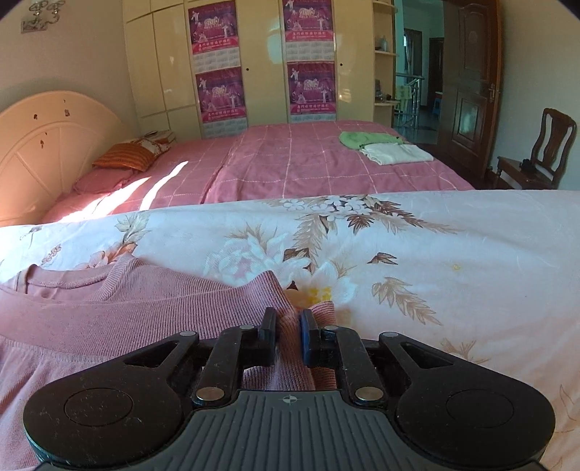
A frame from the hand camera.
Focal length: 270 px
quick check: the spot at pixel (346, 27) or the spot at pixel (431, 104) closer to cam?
spot at pixel (346, 27)
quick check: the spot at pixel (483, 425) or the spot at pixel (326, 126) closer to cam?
spot at pixel (483, 425)
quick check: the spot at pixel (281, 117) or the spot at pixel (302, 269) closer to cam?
spot at pixel (302, 269)
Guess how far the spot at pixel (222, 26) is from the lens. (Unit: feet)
5.2
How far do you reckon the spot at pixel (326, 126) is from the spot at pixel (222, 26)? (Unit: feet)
4.2
